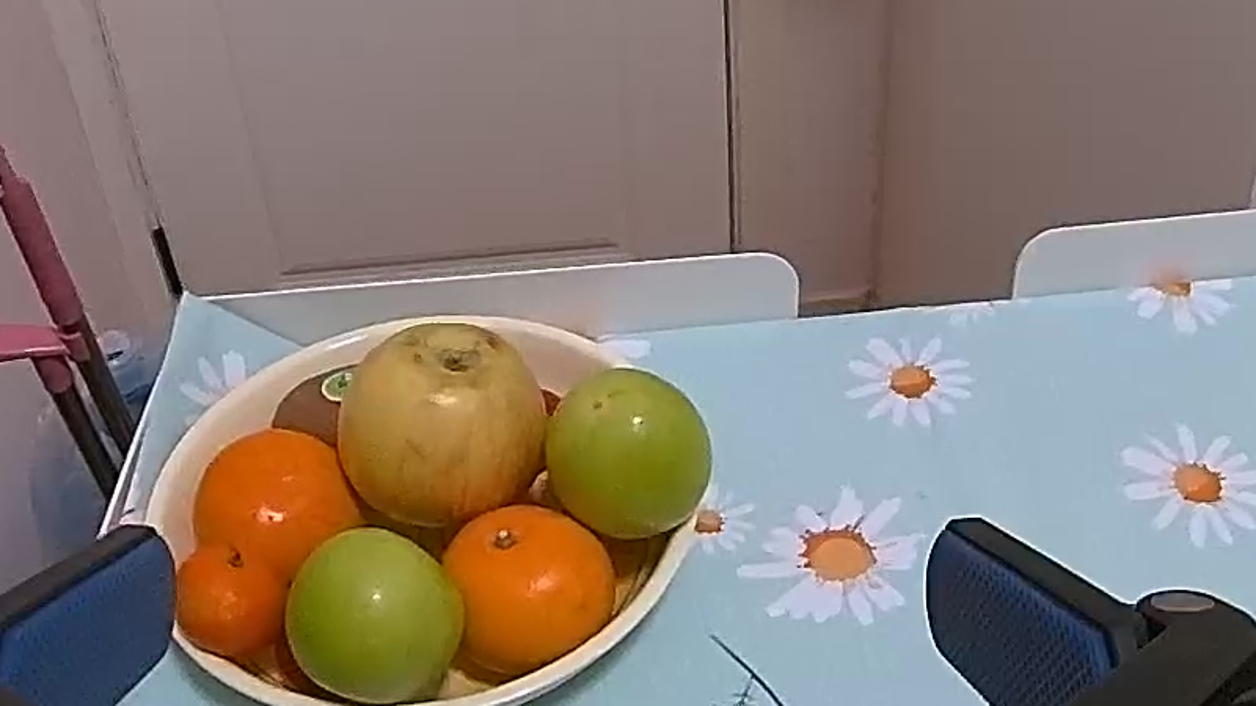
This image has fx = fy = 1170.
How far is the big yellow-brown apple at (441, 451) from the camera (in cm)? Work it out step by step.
Real span ≈ 7.0 cm
Opposite edges: (441, 322), (441, 529)
Apparent span = 529 - 322 = 207 px
Distance from the camera = focal length × real span / apparent span = 1170 × 7.0 / 207 = 39.6 cm
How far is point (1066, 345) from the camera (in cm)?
48.2
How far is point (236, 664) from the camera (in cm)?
34.8
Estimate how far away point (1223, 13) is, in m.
0.580
